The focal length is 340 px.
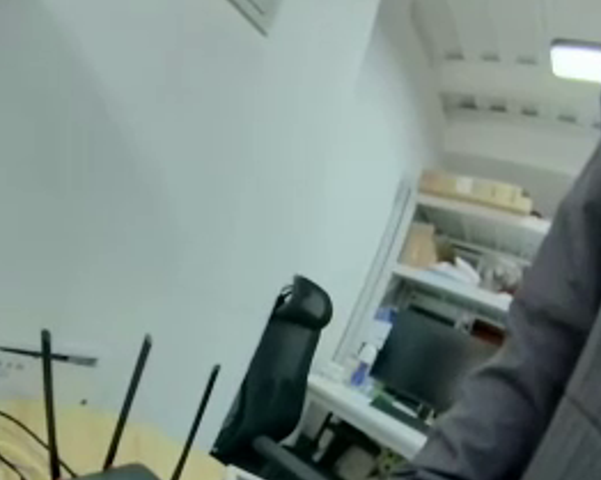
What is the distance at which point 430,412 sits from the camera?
169.2 centimetres

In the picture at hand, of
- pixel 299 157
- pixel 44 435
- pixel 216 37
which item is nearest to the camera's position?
pixel 44 435

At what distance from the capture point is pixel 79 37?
18.45 inches

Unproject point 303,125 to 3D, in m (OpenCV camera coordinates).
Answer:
(0.016, -0.291, 0.933)

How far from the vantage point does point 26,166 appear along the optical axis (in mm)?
425

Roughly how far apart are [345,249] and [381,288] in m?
0.486

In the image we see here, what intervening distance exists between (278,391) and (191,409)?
0.549 meters

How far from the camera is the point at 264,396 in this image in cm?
120.3

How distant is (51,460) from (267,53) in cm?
87.7

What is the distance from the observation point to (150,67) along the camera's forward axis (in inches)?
22.72

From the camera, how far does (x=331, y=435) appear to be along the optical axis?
1918 millimetres

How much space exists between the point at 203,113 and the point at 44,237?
15.28 inches

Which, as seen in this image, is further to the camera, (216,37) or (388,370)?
(388,370)

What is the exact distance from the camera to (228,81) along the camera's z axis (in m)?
0.721

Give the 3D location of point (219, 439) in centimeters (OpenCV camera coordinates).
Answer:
(-24.0, 66.3, 101.3)

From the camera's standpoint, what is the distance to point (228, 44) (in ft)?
2.328

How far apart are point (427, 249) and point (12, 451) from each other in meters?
2.239

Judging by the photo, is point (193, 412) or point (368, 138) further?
point (368, 138)

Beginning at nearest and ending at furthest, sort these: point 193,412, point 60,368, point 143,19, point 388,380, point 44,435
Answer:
point 44,435 < point 60,368 < point 143,19 < point 193,412 < point 388,380

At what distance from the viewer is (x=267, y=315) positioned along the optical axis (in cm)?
95.7

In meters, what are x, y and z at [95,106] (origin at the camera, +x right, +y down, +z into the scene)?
(-0.310, -0.237, 0.506)

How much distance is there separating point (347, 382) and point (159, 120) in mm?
1653

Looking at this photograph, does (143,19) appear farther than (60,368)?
Yes
